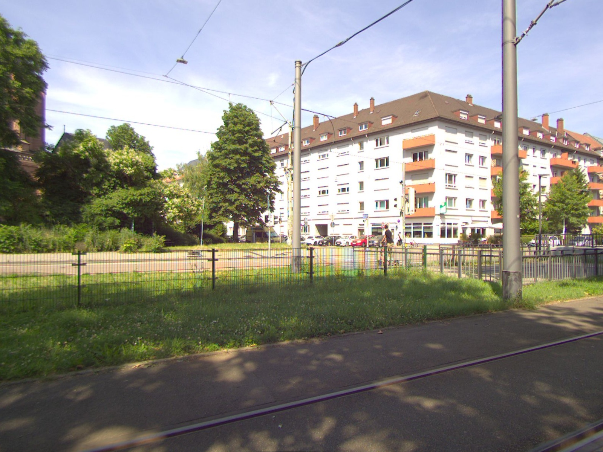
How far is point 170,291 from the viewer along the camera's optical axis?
8.21m

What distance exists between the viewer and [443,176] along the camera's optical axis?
156 ft

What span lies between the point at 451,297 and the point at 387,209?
44504mm

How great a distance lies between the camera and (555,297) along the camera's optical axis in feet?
27.2

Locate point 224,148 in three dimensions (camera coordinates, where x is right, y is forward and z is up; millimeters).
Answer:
(-8840, 42545, 8515)

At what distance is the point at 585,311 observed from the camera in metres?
7.04

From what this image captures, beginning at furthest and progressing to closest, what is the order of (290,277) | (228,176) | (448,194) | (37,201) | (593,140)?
(593,140)
(448,194)
(228,176)
(37,201)
(290,277)

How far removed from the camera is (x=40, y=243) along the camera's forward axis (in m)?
25.6

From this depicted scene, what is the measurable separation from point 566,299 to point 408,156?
1694 inches

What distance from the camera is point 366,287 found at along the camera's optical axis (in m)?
8.71

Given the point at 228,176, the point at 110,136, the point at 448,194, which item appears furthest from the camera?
the point at 110,136

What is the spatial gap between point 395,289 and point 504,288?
217 centimetres

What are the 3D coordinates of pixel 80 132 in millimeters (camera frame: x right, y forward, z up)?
(-18409, 30584, 7485)

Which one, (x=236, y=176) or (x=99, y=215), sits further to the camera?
(x=236, y=176)

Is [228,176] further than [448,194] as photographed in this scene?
No

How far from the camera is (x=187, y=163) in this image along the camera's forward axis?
56400 millimetres

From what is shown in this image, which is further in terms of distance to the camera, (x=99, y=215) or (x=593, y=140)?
(x=593, y=140)

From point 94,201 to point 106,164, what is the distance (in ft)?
10.8

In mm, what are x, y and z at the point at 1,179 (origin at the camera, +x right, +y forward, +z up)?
(-24044, 29234, 3575)

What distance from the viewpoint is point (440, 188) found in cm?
4702

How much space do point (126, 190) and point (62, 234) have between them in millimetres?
5748

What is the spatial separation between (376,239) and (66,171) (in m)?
33.6

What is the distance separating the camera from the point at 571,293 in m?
8.70
